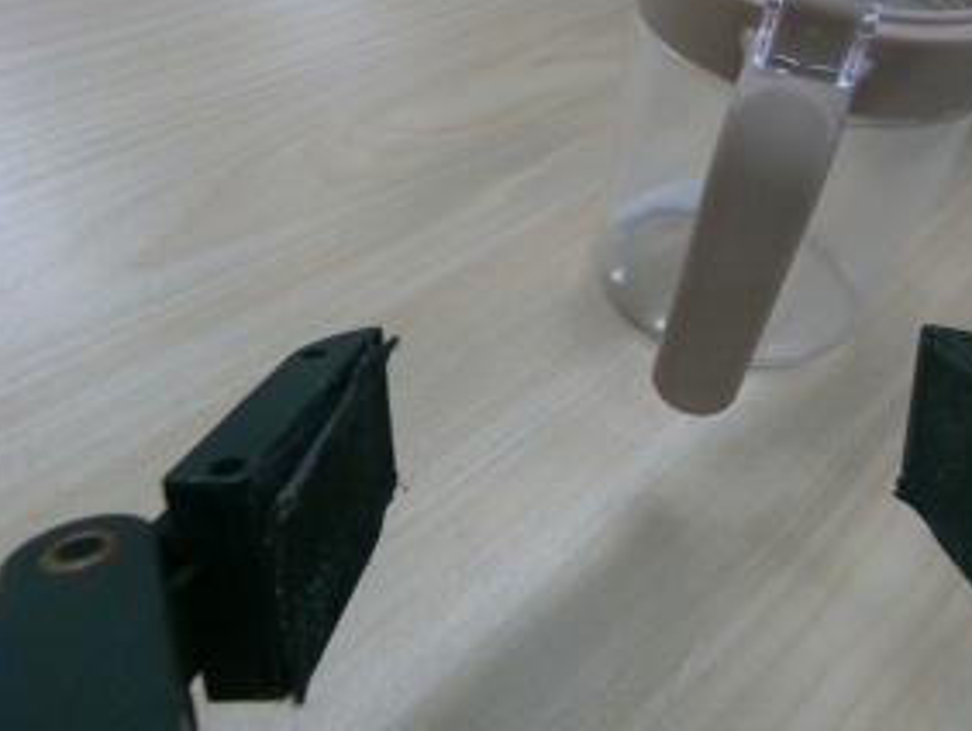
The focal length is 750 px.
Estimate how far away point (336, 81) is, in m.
0.262
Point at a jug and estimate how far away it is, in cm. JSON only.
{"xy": [804, 53], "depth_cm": 11.7}
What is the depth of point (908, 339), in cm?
20.9
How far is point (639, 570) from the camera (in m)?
0.154
